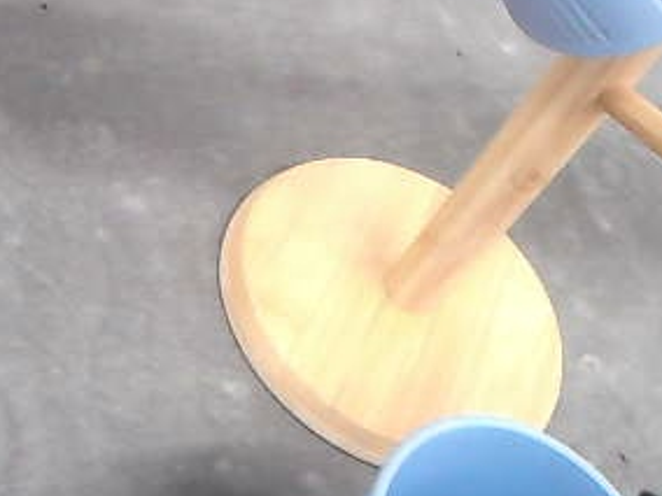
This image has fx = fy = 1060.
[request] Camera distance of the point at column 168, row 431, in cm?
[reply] 36.1 centimetres.
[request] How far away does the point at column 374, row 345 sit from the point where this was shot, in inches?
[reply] 16.0 inches.
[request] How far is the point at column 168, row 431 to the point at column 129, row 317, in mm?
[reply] 47 millimetres.
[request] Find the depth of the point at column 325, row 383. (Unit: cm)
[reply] 38.6 centimetres.
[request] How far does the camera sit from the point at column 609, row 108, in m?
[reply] 0.332 metres.
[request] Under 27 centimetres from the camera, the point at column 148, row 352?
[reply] No.
